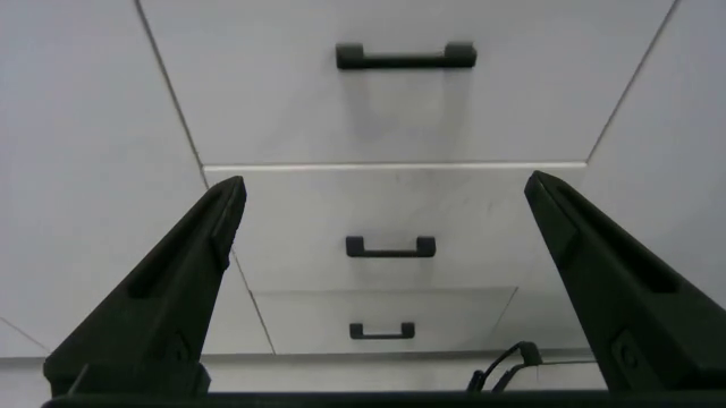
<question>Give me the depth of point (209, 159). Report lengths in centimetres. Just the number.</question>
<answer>35.6</answer>
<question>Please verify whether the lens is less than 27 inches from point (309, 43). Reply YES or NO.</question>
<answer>YES</answer>
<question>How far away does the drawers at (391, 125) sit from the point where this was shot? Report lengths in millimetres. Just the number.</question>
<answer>333</answer>
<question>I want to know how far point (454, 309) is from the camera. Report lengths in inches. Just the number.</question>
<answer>20.9</answer>
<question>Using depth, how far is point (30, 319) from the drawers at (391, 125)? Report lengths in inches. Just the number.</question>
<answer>24.1</answer>
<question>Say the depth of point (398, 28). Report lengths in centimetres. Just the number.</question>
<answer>27.7</answer>
